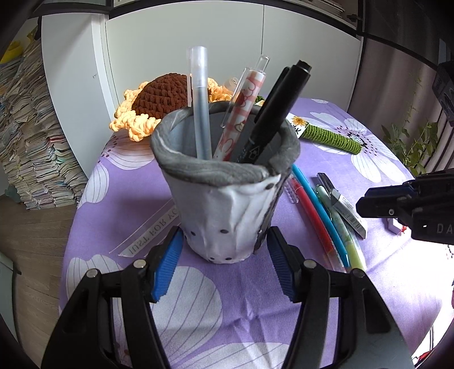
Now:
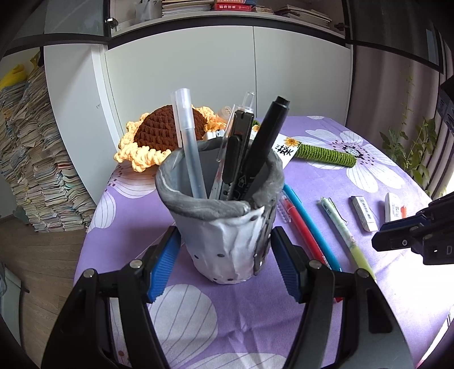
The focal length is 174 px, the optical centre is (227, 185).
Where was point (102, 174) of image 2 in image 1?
[96, 147]
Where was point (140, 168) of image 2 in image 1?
[138, 137]
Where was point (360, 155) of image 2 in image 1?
[364, 144]
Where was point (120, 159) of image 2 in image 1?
[115, 128]
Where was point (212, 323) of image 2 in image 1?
[216, 310]
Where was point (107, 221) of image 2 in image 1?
[99, 195]
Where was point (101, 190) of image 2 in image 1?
[94, 163]
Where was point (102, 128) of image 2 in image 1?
[97, 99]
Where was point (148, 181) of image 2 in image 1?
[145, 151]
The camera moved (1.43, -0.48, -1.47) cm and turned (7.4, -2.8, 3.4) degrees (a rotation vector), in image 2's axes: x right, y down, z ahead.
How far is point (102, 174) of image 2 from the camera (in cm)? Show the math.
In image 1: (96, 147)
Lens distortion: too large to triangulate
Estimated depth ≈ 56.2 cm
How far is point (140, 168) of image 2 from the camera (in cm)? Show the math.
In image 1: (138, 137)
Lens distortion: too large to triangulate
Estimated depth ≈ 22.6 cm
